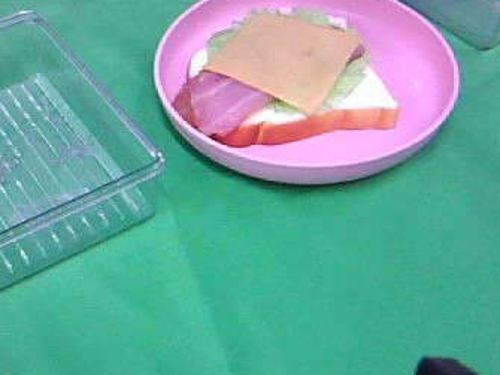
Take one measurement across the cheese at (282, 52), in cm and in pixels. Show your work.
Actual size ≈ 8.4 cm
Edges: (236, 32), (337, 76)
Apparent size = √((337 - 236)² + (76 - 32)²) = 110 px
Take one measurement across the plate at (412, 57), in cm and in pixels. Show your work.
Actual size ≈ 20.8 cm
Edges: (155, 80), (458, 80)
Apparent size = 458 - 155 = 303 px
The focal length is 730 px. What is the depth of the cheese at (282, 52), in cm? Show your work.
Distance = focal length × actual size / apparent size = 730 × 8.4 / 110 = 55.7 cm
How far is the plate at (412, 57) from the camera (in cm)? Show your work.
Distance = focal length × actual size / apparent size = 730 × 20.8 / 303 = 50.1 cm
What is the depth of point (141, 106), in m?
0.541
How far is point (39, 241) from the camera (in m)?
0.429
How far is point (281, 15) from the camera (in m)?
0.556
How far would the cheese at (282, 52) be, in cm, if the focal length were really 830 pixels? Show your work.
Distance = focal length × actual size / apparent size = 830 × 8.4 / 110 = 63.4 cm
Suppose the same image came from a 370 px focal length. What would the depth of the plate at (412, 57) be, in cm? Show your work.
Distance = focal length × actual size / apparent size = 370 × 20.8 / 303 = 25.4 cm
